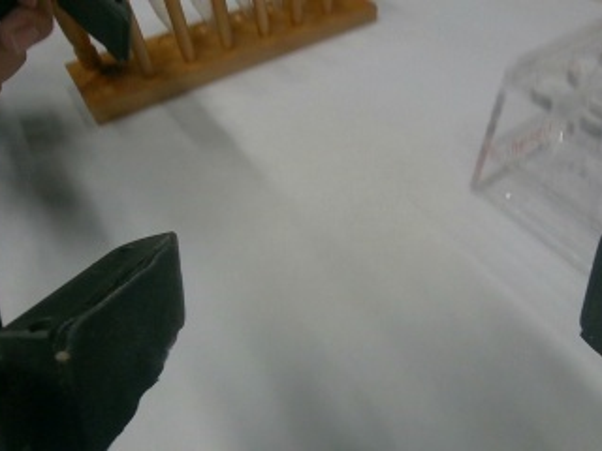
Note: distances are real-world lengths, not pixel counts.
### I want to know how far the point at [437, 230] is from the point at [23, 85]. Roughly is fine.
approximately 32 cm

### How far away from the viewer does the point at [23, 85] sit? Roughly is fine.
approximately 33 cm

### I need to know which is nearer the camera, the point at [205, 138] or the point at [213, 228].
the point at [213, 228]

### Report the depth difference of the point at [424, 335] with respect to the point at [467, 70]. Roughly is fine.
approximately -12 cm

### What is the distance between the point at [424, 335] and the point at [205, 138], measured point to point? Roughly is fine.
approximately 18 cm

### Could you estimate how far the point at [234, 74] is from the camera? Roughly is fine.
approximately 31 cm

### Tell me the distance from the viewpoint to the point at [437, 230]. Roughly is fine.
approximately 20 cm

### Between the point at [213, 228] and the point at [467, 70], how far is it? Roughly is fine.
approximately 22 cm

